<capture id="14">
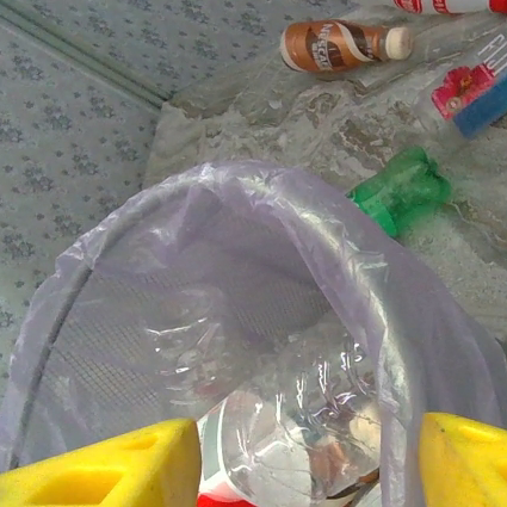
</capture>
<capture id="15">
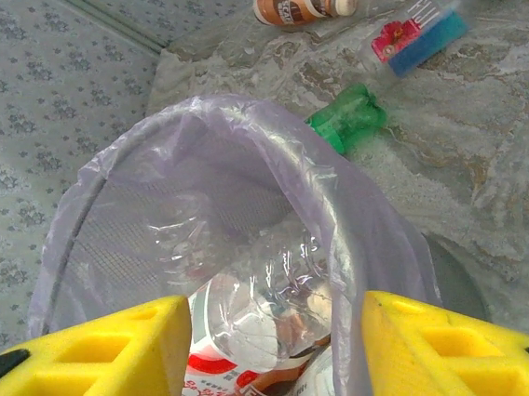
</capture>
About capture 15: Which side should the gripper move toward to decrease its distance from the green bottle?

Right

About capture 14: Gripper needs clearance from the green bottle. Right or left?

Left

